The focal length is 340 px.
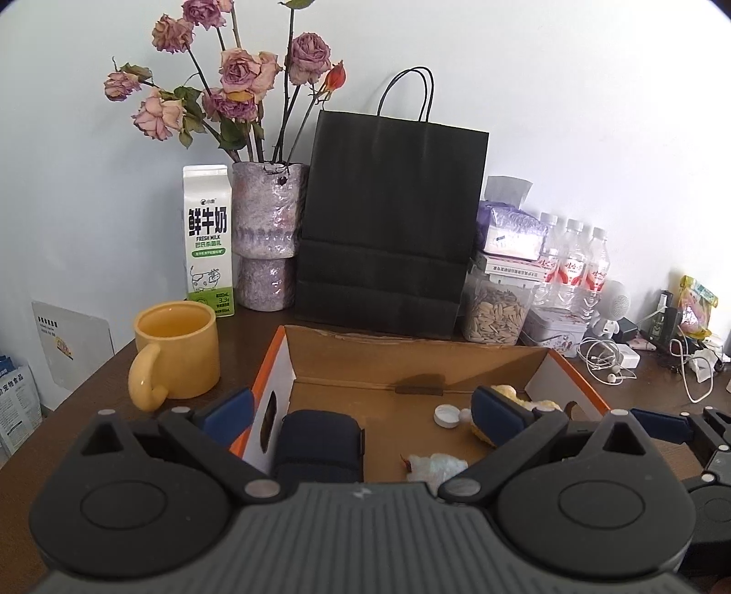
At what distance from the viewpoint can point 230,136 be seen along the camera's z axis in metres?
0.439

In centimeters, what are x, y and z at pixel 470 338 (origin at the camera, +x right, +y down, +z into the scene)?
(17.5, 5.5, 53.4)

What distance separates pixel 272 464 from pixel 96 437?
0.209 metres

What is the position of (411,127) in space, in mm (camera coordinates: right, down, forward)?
(70, -257, 443)

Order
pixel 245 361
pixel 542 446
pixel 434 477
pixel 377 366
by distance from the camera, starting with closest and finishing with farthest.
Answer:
pixel 542 446 → pixel 434 477 → pixel 377 366 → pixel 245 361

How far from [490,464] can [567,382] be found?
339 mm

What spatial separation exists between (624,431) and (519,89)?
2.048 feet

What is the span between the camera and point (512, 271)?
1.479 ft

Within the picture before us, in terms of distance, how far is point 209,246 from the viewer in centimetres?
45.6

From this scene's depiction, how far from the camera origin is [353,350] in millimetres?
369

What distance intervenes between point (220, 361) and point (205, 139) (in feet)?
1.416

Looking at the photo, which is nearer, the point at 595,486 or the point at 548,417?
the point at 595,486

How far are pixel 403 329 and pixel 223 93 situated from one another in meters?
0.431

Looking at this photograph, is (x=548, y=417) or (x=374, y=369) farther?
(x=374, y=369)

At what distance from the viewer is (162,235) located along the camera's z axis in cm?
62.2

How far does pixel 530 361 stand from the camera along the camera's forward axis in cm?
38.5

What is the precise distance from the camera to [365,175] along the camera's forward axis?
46.9 centimetres

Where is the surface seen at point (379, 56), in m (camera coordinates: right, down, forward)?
(0.028, -0.431, 0.478)

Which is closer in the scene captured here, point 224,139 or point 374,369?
point 374,369

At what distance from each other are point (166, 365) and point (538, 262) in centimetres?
50.9

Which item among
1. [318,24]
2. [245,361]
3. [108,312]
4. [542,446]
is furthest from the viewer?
[108,312]

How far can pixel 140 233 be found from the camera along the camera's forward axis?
623 mm

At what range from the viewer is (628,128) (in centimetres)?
47.2
